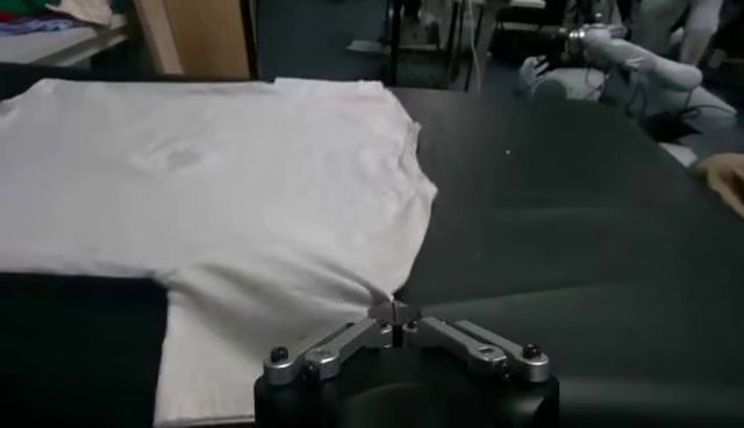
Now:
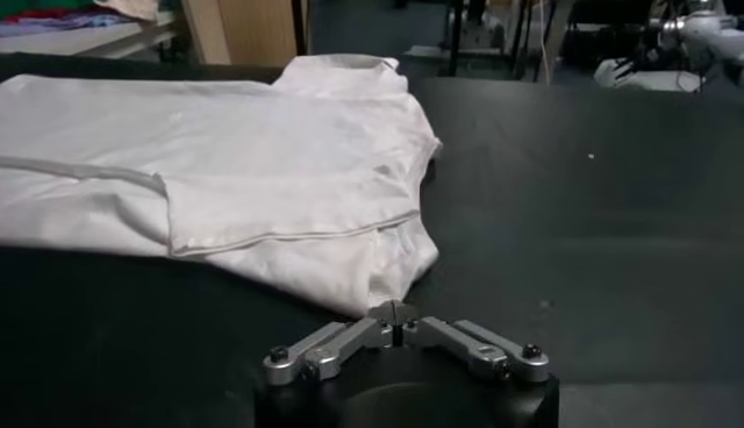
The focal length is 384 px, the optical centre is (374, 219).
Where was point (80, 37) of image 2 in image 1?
[41, 42]
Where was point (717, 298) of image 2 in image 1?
[578, 242]
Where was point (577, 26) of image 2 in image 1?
[503, 24]
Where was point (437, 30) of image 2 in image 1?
[376, 25]
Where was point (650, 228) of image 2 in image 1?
[543, 201]
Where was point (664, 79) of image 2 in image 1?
[576, 75]
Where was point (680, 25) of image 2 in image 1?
[582, 34]
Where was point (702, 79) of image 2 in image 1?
[606, 76]
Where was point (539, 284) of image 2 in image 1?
[471, 240]
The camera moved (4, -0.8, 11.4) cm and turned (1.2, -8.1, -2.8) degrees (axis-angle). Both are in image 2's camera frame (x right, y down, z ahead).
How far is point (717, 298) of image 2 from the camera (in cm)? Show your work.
Match in image 1: (578, 242)
Lens distortion: small
Corrected for the turn = (578, 242) rotated by (-1.2, 8.1, 2.8) degrees = (652, 265)
Parallax in x = 652 - 717 = -65 px
Pixels from centre = 652 - 374 = 278 px
Depth = (focal length * move right - pixels from centre * move ahead) / parallax = (384 * 4 - 278 * 11.4) / (-65) = (1536 - 3169.2) / (-65) = -1633.2 / (-65) = 25.1 cm
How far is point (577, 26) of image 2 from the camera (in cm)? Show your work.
Match in image 1: (503, 24)
Lens distortion: small
Corrected for the turn = (503, 24) rotated by (-1.2, 8.1, 2.8) degrees = (575, 30)
Parallax in y = 30 - 26 = 4 px, too small to triangulate
Estimated depth: about 330.8 cm
